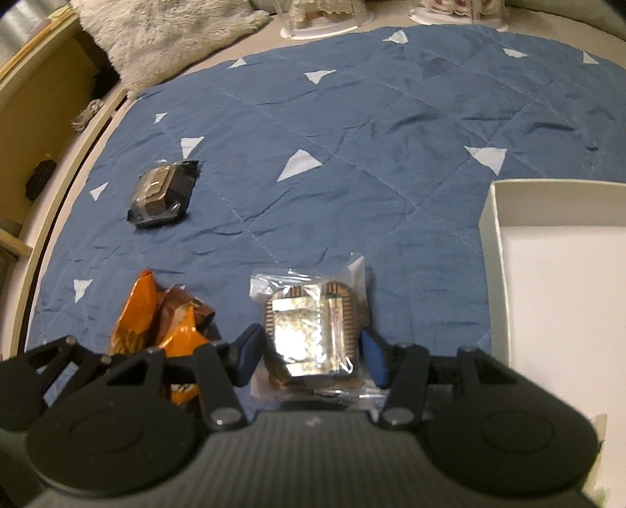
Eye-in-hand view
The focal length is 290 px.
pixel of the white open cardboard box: <556, 281>
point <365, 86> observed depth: 28.1 centimeters
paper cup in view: No
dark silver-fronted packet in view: Yes
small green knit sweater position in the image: Not in view
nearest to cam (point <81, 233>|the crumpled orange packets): The crumpled orange packets
